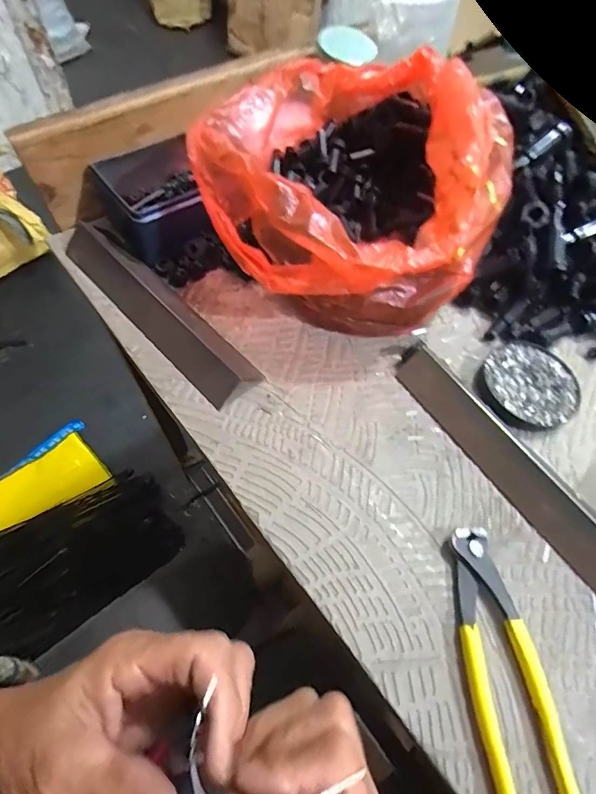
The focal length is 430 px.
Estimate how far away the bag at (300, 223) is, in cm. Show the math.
Endpoints: (191, 170), (513, 170)
True span ≈ 30.1 cm
Span in pixels = 513 - 191 = 322 px
Distance = focal length * true span / span in pixels = 430 * 30.1 / 322 = 40.2 cm
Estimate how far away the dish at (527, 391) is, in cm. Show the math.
Endpoints: (474, 386), (579, 386)
True span ≈ 9.4 cm
Span in pixels = 579 - 474 = 105 px
Distance = focal length * true span / span in pixels = 430 * 9.4 / 105 = 38.5 cm
